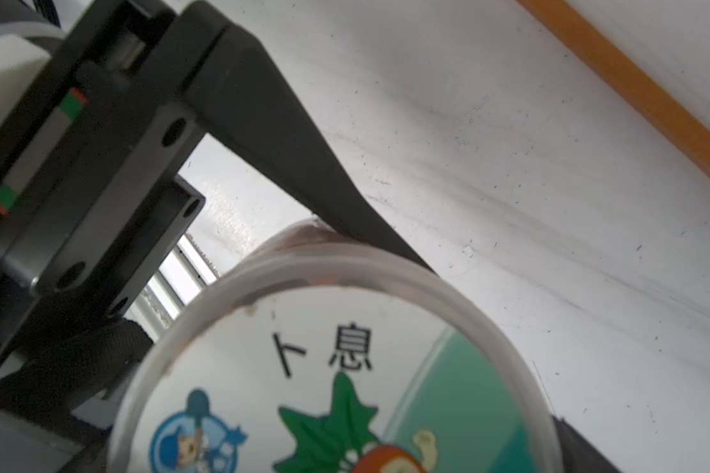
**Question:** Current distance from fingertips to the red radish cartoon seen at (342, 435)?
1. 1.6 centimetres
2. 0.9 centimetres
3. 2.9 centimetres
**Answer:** 3

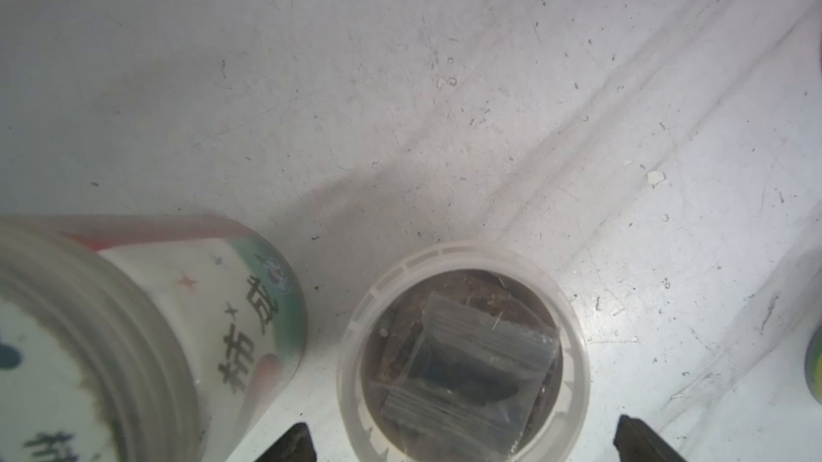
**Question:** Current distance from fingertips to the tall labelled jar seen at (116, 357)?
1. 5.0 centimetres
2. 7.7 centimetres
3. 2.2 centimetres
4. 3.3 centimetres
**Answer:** 2

